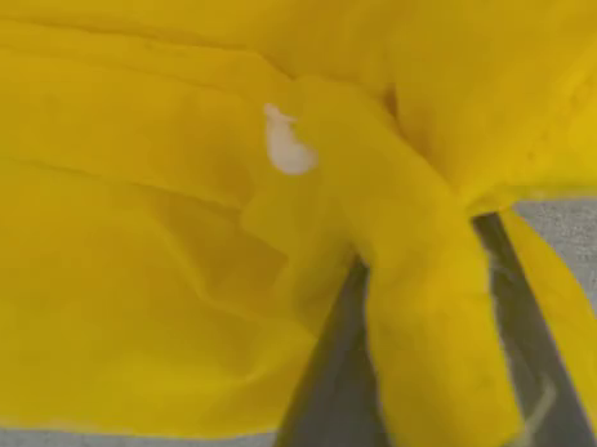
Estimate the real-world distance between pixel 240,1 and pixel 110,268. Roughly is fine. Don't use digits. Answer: seven centimetres
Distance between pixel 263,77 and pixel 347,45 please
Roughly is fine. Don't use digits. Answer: two centimetres
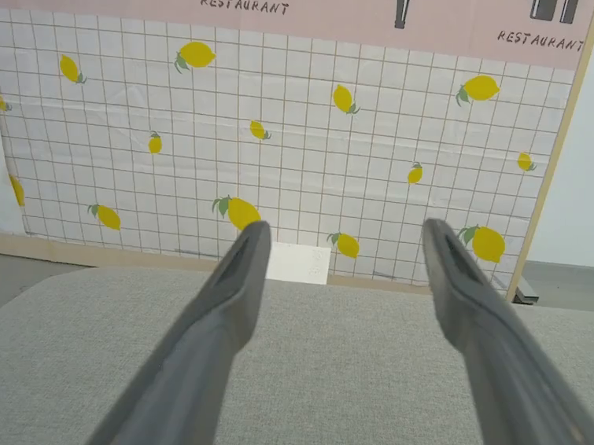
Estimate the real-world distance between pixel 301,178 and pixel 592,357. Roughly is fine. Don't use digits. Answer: sixty-six centimetres
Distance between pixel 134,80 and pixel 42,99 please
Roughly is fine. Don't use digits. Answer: twenty-three centimetres
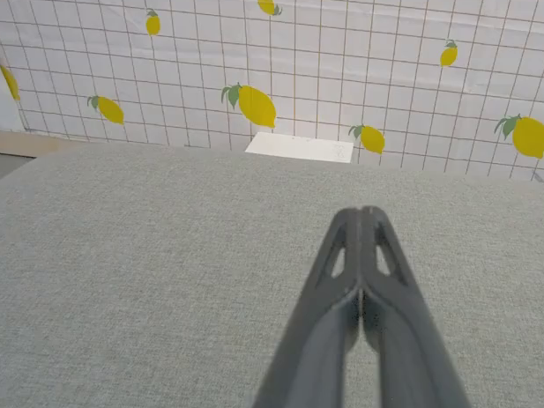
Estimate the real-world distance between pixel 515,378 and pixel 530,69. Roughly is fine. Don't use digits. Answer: seventy-seven centimetres
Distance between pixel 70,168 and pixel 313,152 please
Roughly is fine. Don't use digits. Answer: fifty-six centimetres
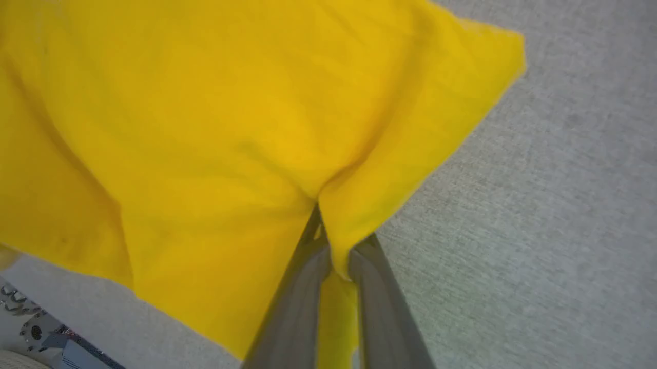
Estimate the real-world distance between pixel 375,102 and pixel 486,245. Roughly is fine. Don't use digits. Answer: seven centimetres
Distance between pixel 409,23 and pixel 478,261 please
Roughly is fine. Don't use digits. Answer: nine centimetres
